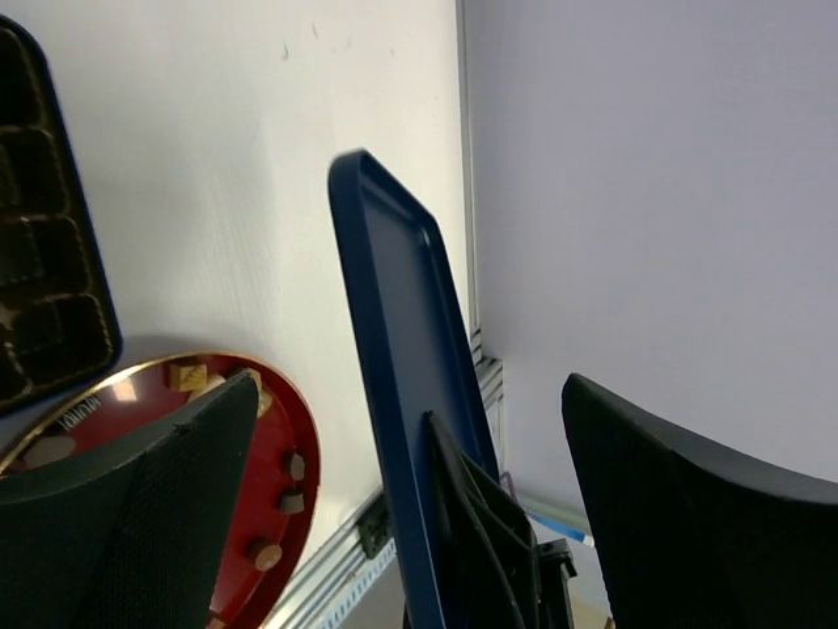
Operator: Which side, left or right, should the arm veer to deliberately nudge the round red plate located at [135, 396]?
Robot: left
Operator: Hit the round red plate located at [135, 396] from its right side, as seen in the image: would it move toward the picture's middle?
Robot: no
